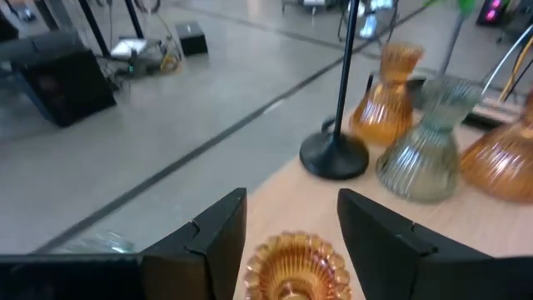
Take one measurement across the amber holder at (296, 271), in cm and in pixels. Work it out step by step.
Real size ≈ 3.7 cm
Edges: (246, 265), (344, 265)
Size in pixels = 344 − 246 = 98 px
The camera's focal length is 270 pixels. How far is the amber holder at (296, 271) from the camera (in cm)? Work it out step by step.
Distance from the camera = focal length × real size / size in pixels = 270 × 3.7 / 98 = 10.2 cm
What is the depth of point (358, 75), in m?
2.466
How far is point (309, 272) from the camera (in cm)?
10.5
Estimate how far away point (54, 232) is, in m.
1.386
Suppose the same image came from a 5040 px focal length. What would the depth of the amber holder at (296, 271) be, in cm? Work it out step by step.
Distance from the camera = focal length × real size / size in pixels = 5040 × 3.7 / 98 = 190.3 cm
